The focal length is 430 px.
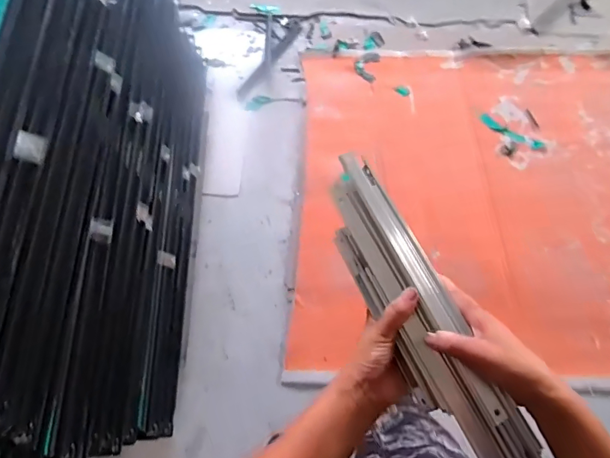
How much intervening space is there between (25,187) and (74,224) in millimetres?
166

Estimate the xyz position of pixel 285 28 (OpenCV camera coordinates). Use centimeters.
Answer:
(-9.6, -97.6, 201.1)

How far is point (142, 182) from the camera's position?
1.23 meters

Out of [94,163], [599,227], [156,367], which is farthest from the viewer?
[599,227]

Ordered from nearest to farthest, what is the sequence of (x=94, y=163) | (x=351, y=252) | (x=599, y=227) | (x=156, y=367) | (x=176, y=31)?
(x=351, y=252) < (x=94, y=163) < (x=156, y=367) < (x=176, y=31) < (x=599, y=227)

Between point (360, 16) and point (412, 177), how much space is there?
986 mm

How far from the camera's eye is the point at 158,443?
137.8 centimetres

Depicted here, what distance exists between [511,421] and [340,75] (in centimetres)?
170.4

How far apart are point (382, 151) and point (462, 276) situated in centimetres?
56.5

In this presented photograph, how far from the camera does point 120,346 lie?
42.85 inches

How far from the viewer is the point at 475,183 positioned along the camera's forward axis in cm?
168.0

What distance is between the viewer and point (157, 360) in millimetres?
1284

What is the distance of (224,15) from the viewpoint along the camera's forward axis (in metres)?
2.05

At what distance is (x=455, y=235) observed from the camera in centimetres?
162.5

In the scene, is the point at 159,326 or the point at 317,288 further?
the point at 317,288

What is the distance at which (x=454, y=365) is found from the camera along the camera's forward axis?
463 mm

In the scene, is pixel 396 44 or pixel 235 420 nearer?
pixel 235 420

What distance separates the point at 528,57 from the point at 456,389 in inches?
81.62

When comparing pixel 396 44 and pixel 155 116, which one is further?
pixel 396 44

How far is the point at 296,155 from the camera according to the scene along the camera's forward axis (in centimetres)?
175.2

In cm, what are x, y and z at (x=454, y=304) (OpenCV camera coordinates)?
(16.6, 8.2, 49.3)

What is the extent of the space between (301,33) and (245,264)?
1161 mm

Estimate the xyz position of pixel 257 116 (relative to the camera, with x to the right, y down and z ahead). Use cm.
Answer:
(-20.3, -48.1, 179.0)
